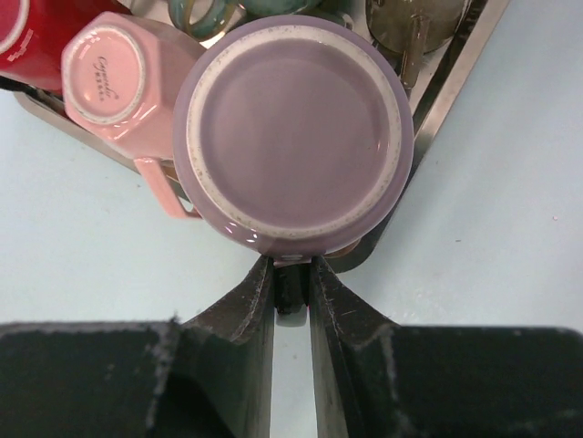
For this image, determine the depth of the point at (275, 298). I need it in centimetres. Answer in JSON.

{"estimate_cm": 13.3}

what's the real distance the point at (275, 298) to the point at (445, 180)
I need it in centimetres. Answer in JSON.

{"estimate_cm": 16.5}

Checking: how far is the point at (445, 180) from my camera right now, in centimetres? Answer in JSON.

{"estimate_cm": 24.2}

